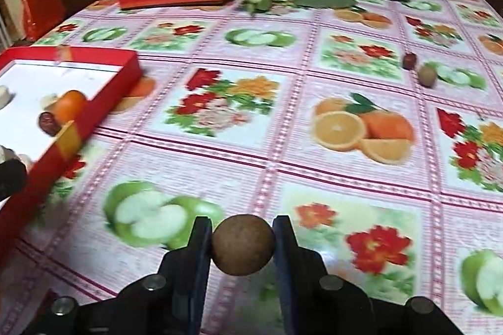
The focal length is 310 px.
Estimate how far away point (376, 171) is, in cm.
20.1
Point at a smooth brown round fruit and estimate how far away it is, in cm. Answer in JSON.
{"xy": [244, 241], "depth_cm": 10.0}
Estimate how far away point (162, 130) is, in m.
0.245
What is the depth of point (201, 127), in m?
0.243
